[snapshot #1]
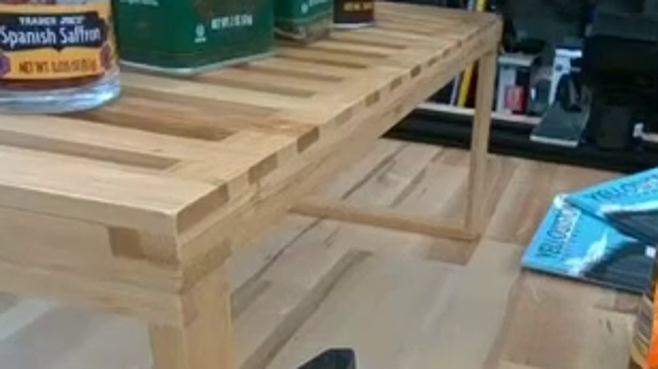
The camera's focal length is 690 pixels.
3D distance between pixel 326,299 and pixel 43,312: 6.9 inches
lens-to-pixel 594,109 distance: 27.3 inches
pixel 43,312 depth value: 18.0 inches
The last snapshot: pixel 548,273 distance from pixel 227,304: 14.9 inches
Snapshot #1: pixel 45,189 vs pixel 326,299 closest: pixel 45,189
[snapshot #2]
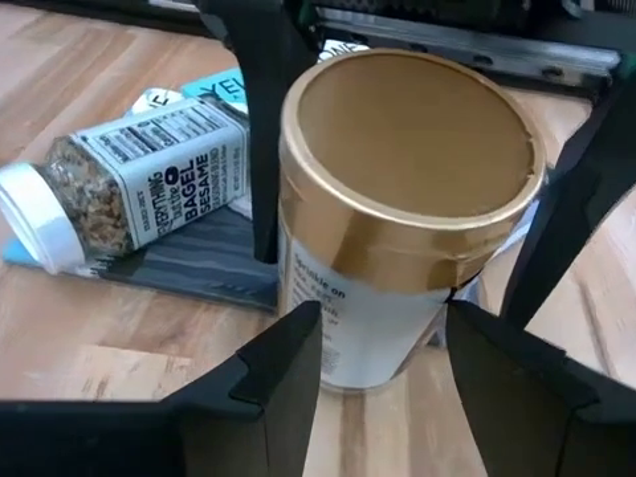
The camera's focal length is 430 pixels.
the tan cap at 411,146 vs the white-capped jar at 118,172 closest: the tan cap
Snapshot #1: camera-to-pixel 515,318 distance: 17.1 inches
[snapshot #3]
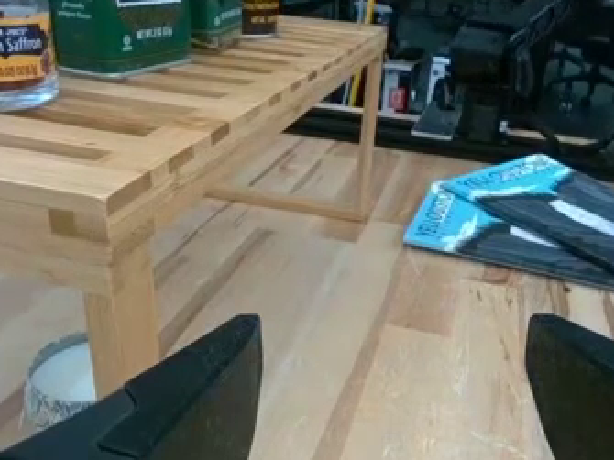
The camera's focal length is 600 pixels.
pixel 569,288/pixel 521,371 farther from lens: pixel 569,288
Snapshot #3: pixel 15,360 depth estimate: 14.3 inches
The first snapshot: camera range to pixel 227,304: 6.4 inches
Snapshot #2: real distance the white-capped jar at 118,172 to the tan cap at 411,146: 4.6 inches
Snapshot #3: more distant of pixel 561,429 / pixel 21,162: pixel 21,162
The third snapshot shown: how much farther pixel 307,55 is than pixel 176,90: 3.8 inches
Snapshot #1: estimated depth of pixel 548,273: 19.4 inches
